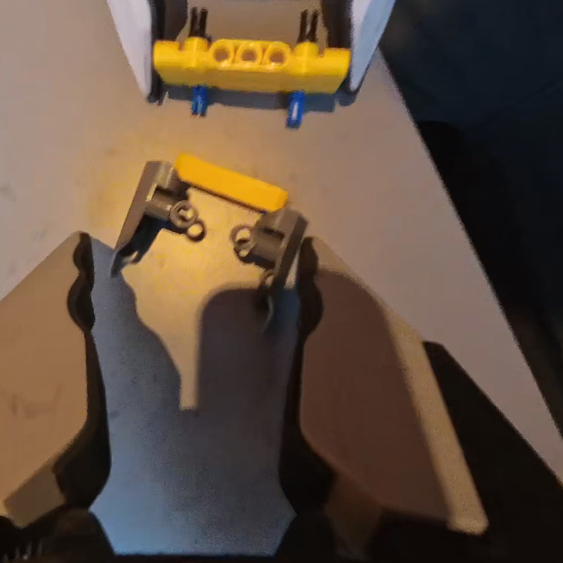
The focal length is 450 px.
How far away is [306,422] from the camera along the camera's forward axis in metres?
0.076

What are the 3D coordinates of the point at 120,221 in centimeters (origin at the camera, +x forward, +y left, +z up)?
(14.8, 5.7, 2.1)

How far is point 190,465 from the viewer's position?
0.498 feet

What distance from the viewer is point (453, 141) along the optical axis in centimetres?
30.0

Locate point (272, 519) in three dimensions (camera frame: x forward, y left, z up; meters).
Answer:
(0.156, 0.005, -0.082)

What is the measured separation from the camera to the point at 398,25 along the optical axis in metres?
0.273

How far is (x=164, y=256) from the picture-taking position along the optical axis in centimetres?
15.1

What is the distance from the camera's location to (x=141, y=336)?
0.490ft

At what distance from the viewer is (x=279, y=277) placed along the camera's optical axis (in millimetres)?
148

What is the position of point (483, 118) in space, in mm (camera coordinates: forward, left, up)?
(282, -110, 92)

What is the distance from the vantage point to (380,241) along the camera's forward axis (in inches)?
6.35

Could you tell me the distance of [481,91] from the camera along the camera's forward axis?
0.904ft
